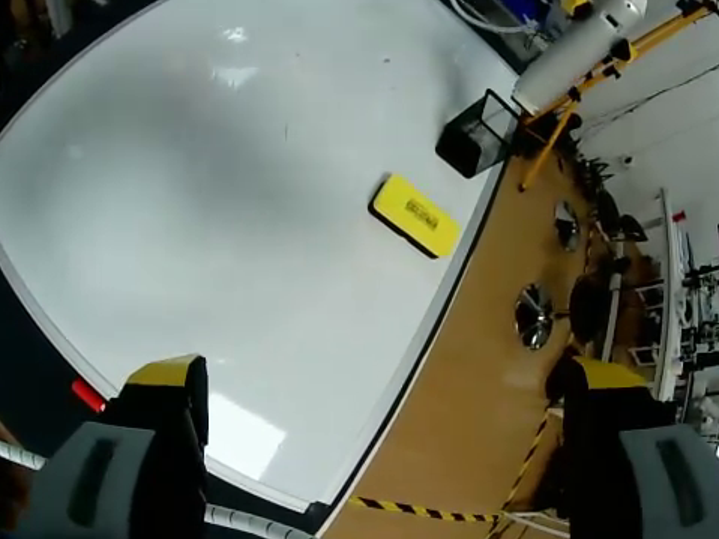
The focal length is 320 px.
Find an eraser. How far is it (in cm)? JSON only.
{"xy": [416, 215], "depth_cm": 36.3}
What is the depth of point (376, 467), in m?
0.984
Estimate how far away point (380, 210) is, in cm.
34.7
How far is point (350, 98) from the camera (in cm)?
39.4
